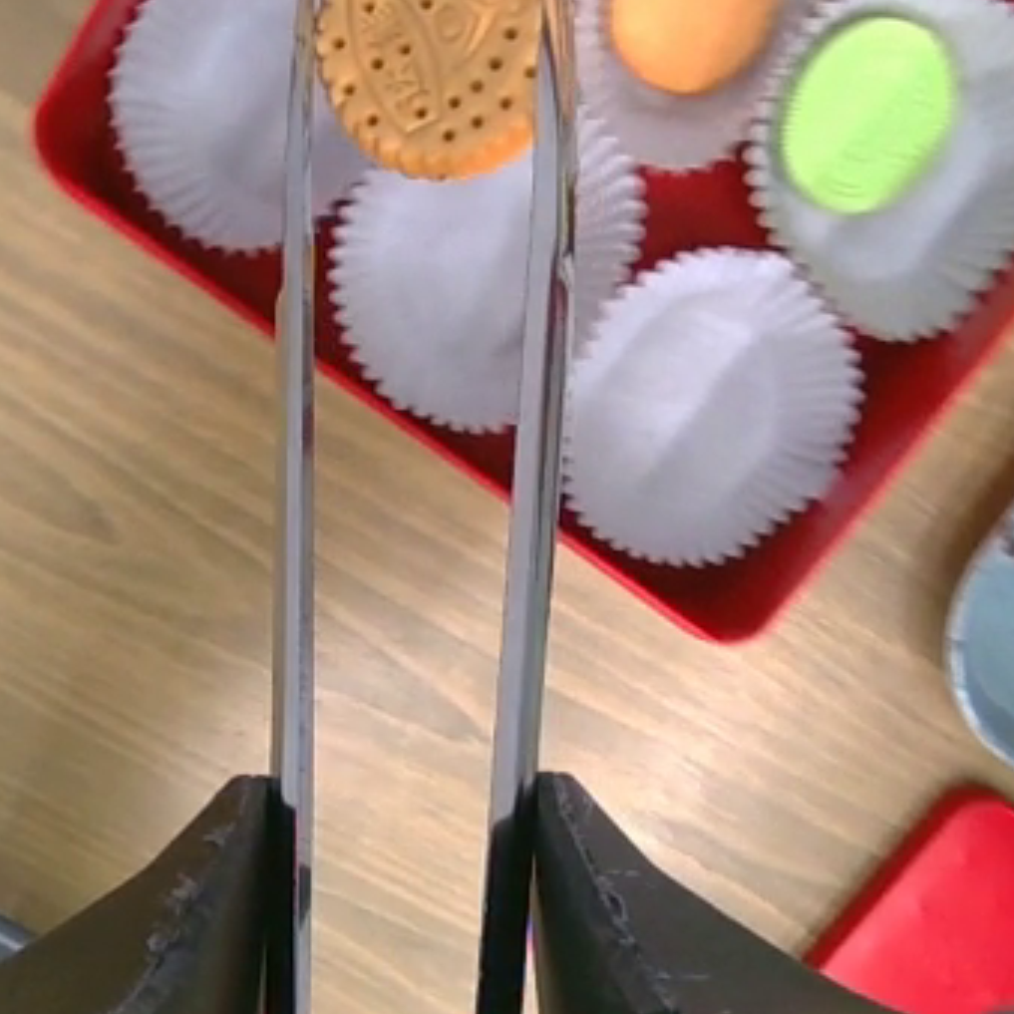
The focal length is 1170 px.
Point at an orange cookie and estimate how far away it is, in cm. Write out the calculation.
Pixel: (695, 1)
Endpoints: (608, 14), (779, 14)
Size in the image = 779 - 608 = 171 px
Real size: about 4.2 cm
Depth = focal length * real size / size in the image = 1170 * 4.2 / 171 = 28.7 cm
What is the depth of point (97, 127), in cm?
28.0
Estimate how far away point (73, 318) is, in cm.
31.3
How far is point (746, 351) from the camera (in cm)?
30.2
